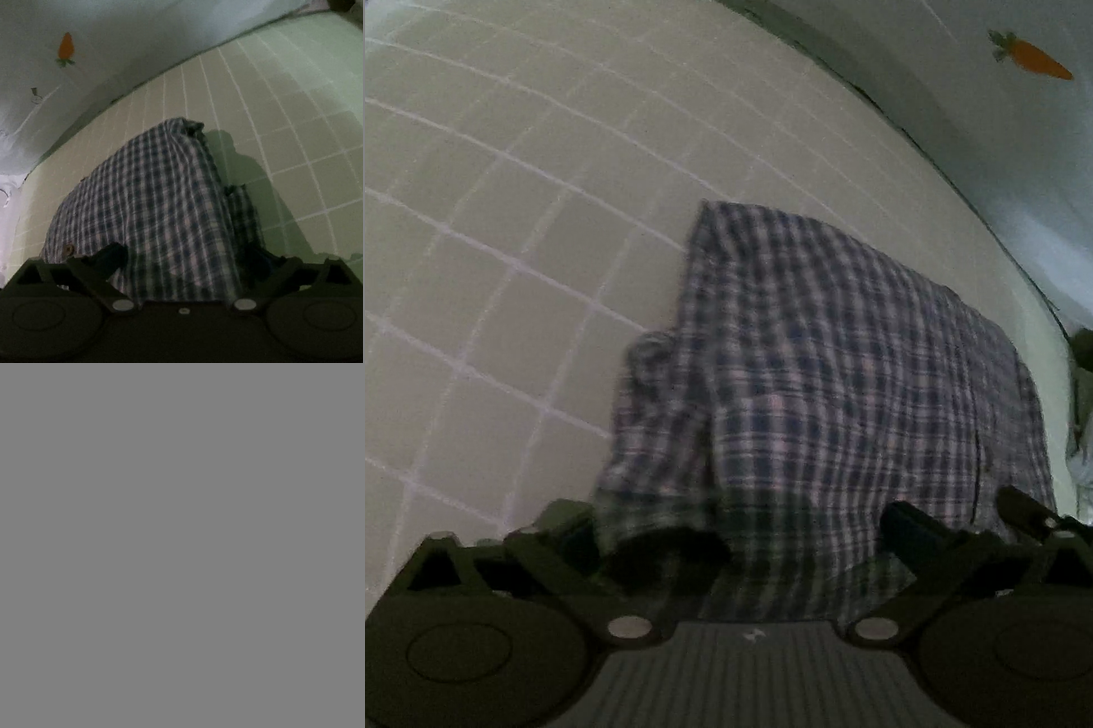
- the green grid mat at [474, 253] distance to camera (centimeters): 14
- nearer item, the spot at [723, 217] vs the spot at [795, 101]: spot at [723, 217]
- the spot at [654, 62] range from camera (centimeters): 21
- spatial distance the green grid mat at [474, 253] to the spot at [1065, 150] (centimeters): 45
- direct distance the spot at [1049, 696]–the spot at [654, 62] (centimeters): 30
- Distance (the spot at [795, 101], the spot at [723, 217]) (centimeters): 16
